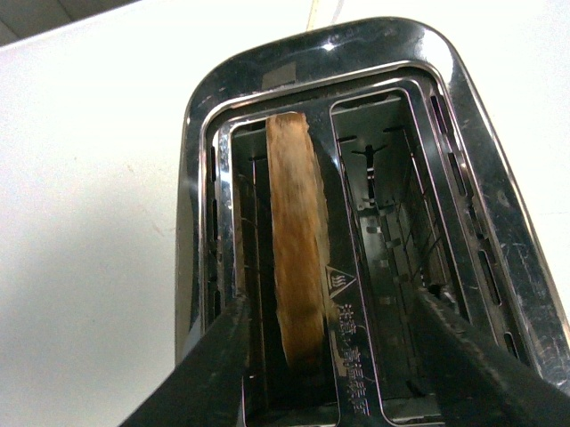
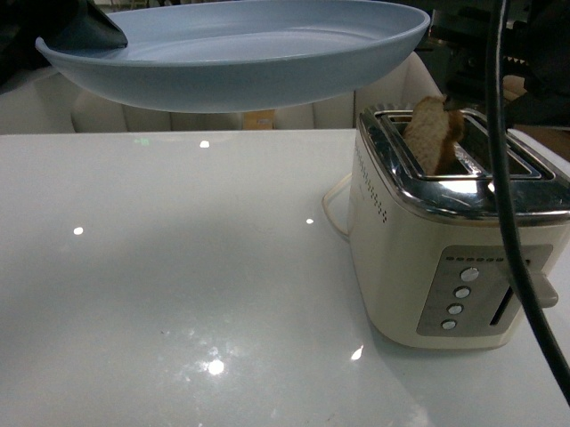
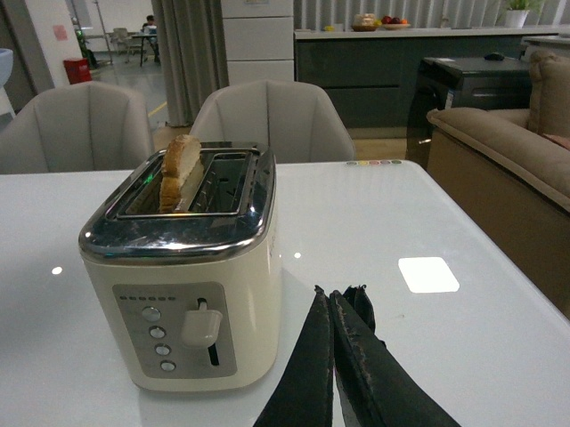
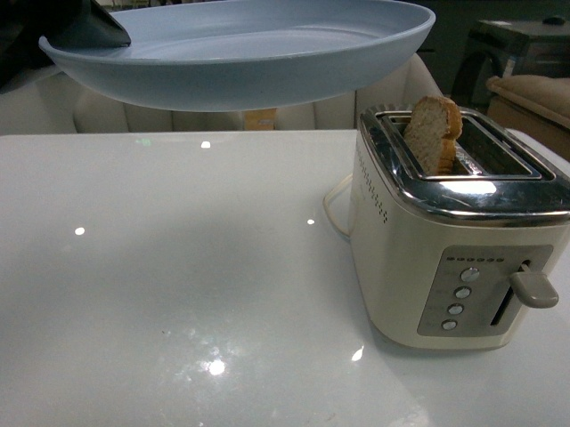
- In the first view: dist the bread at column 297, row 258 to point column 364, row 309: 38 mm
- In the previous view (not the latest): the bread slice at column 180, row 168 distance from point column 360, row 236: 361 mm
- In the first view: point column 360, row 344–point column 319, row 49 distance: 150 mm
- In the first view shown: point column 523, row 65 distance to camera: 364 mm
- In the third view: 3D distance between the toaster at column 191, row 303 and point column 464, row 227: 521 mm
